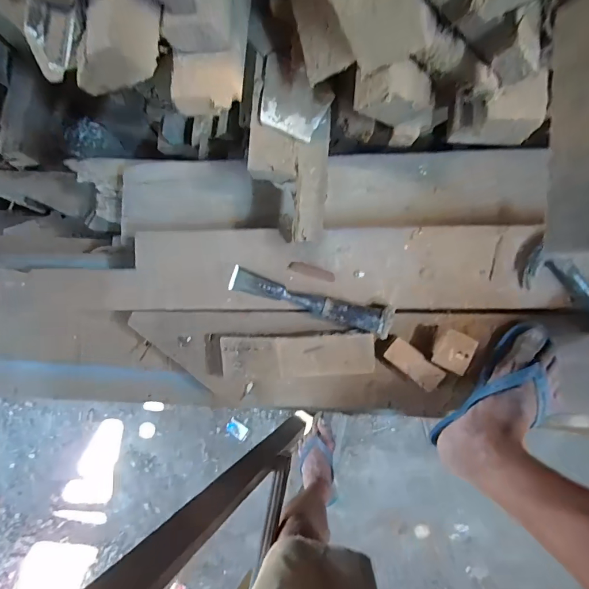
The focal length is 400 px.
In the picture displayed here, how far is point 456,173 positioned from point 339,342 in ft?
1.124

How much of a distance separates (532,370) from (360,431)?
148.9 cm

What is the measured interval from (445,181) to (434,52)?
29.0 cm

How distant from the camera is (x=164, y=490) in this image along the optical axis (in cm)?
195.4

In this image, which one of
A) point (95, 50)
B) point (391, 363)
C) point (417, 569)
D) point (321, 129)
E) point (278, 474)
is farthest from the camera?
point (417, 569)

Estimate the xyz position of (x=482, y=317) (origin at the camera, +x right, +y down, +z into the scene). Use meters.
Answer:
(0.280, 0.035, 0.588)

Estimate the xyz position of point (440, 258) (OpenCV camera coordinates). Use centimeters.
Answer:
(21.3, -5.2, 57.8)

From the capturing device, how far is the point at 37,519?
6.627ft

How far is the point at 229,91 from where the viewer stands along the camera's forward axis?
1.581ft

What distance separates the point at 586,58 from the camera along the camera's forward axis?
0.297m

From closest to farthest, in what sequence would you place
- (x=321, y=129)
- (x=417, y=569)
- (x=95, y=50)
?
(x=95, y=50) < (x=321, y=129) < (x=417, y=569)

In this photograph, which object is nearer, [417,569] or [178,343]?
[178,343]

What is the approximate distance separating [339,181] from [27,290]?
54.6 centimetres

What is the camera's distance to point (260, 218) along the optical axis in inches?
27.02

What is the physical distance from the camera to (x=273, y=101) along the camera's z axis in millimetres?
528

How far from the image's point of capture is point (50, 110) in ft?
2.770

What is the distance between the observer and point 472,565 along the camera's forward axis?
6.335 feet

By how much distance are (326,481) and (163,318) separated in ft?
2.340

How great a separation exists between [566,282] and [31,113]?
100.6cm

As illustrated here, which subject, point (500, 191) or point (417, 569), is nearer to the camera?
point (500, 191)

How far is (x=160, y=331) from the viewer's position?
0.626 metres

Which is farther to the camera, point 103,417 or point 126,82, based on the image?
point 103,417

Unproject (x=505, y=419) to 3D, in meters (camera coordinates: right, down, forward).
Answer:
(0.278, 0.164, 0.522)
